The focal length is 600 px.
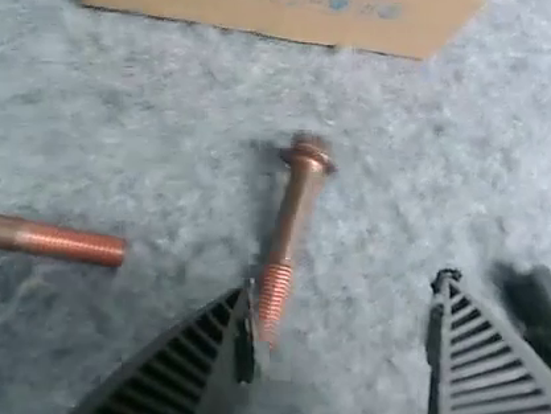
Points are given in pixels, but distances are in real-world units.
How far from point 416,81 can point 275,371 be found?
0.147 metres

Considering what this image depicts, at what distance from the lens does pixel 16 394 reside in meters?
0.162

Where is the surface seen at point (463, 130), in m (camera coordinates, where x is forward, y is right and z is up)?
(0.265, 0.084, 0.034)

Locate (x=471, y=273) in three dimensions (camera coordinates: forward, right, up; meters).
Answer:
(0.234, 0.078, -0.026)

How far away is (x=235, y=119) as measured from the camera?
223mm

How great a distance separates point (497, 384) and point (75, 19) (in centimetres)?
18.6

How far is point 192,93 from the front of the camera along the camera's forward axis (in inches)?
8.67

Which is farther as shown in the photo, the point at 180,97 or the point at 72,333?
the point at 180,97

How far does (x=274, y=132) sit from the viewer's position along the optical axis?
227 millimetres

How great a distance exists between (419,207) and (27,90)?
0.490ft

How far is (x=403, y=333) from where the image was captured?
0.212 m

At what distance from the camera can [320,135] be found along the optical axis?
234 millimetres

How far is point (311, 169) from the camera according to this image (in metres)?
0.211

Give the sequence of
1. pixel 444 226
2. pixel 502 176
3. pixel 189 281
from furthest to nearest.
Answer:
pixel 502 176, pixel 444 226, pixel 189 281

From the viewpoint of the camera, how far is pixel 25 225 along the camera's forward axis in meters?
0.172

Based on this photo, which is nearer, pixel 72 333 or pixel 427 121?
pixel 72 333

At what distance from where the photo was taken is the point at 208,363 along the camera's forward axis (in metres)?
0.106

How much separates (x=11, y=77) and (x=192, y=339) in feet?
0.422

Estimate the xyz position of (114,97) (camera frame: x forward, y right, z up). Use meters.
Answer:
(0.208, -0.056, 0.038)

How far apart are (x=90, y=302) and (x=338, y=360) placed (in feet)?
0.270

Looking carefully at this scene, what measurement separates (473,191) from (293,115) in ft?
0.277

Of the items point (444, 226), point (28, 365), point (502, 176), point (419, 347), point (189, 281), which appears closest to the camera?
point (28, 365)

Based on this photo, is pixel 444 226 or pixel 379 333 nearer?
pixel 379 333
